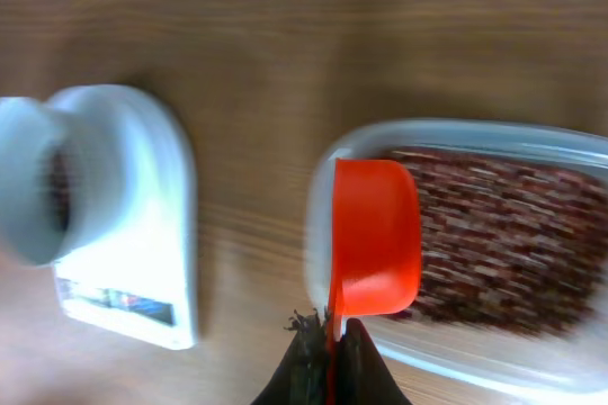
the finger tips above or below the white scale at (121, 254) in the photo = below
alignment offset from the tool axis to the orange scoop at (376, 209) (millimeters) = right 11 / up 24
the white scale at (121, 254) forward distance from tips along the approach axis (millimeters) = 191
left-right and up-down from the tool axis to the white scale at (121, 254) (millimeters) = left 188 / down 100
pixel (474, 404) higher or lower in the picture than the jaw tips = lower
